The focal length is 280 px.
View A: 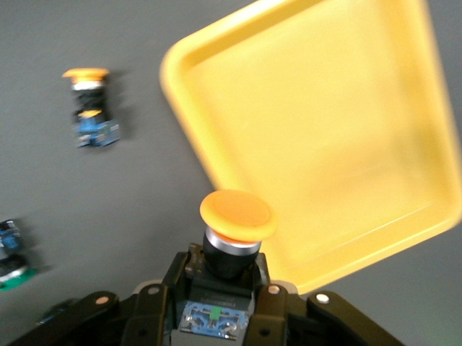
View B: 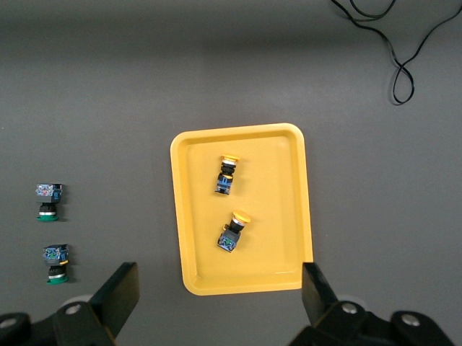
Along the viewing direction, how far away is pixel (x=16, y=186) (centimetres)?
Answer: 60.4
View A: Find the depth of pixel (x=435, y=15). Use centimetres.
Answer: 30.3
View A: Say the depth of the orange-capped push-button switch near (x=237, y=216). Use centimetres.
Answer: 13.4
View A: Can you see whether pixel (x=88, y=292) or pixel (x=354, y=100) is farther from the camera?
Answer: pixel (x=88, y=292)
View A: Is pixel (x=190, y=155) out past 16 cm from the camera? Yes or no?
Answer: yes
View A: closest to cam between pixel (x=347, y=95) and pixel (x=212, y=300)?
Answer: pixel (x=212, y=300)
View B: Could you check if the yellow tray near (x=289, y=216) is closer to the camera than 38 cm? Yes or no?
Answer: no
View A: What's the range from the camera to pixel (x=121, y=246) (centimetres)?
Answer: 36.0
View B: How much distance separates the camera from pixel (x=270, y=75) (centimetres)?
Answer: 57.1
